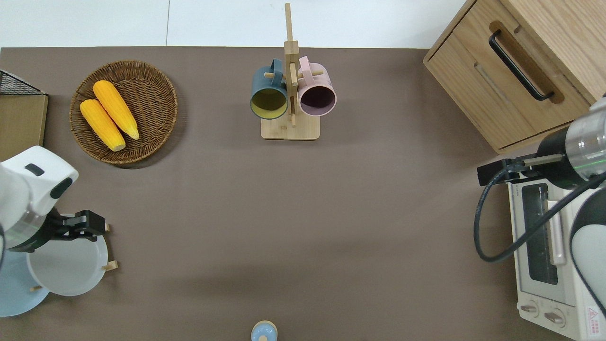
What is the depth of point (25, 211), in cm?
37.0
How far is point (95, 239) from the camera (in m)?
0.557
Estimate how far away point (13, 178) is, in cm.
36.0
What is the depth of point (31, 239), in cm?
41.4
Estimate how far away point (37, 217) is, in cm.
39.3
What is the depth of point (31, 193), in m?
0.381
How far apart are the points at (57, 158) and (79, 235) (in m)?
0.148
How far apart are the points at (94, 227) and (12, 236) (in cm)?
12.6
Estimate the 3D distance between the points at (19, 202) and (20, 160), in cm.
7.3
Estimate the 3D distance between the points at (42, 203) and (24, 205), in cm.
2.6
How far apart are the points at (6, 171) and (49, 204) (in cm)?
6.4
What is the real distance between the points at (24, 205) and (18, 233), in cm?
3.7
